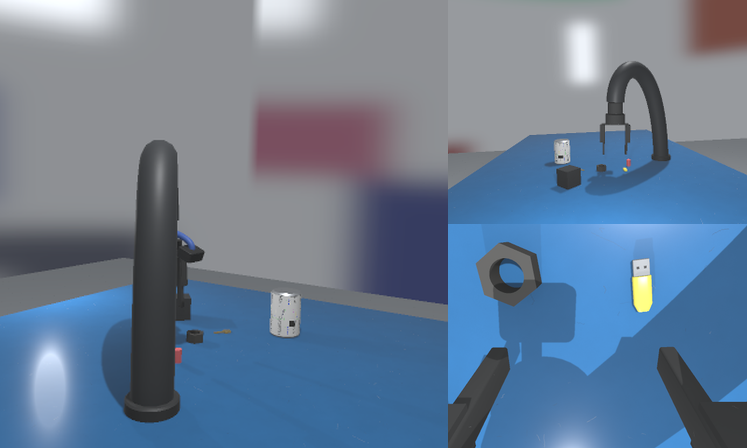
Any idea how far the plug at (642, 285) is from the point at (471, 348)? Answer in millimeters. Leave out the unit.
153
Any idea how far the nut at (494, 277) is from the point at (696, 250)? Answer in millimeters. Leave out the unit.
150
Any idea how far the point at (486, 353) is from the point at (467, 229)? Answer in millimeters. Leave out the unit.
100
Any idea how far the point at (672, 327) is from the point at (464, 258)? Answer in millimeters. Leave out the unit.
172
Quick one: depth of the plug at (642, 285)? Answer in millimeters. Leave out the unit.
195
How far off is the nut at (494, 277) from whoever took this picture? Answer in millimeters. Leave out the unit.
188
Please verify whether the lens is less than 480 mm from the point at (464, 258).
yep
